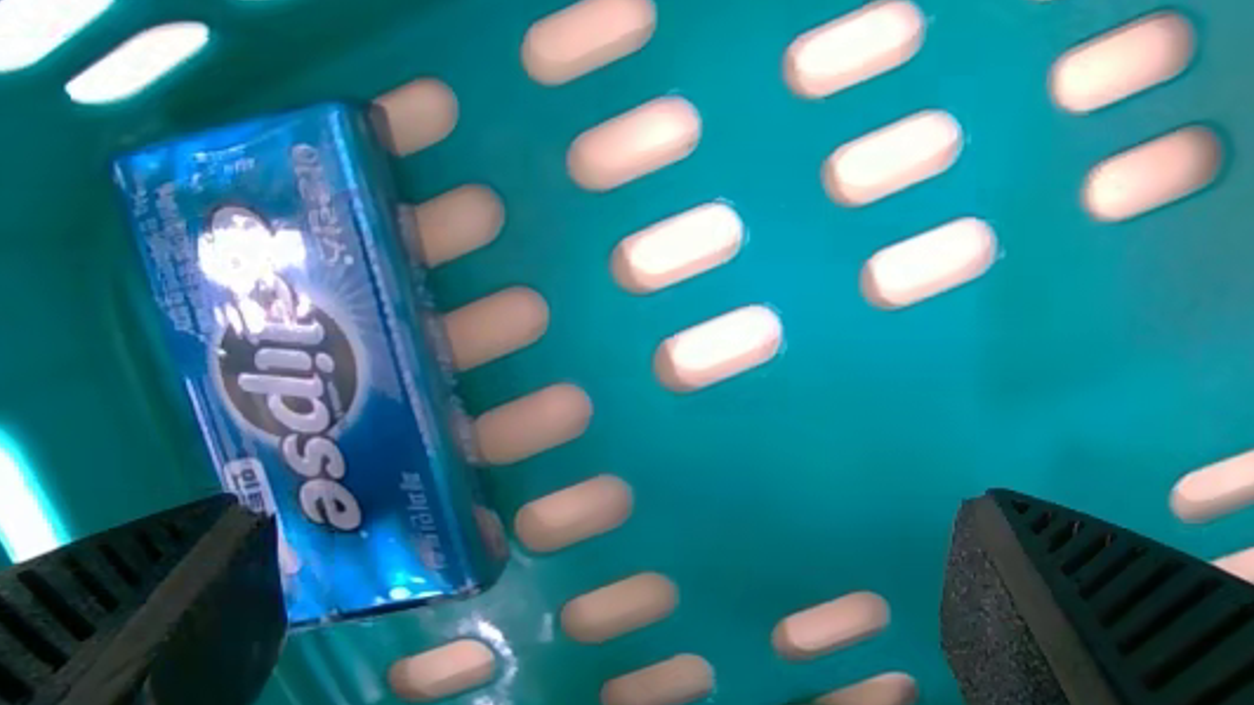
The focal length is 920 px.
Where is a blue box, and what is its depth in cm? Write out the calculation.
Pixel: (309, 352)
Opposite edges: (240, 124), (390, 608)
Apparent size = sqrt((390 - 240)**2 + (608 - 124)**2) = 507 px
Physical size ~ 7.6 cm
Depth = focal length * physical size / apparent size = 920 * 7.6 / 507 = 13.8 cm
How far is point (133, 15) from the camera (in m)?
0.119
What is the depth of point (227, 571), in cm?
10.1
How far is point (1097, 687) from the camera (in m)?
0.081
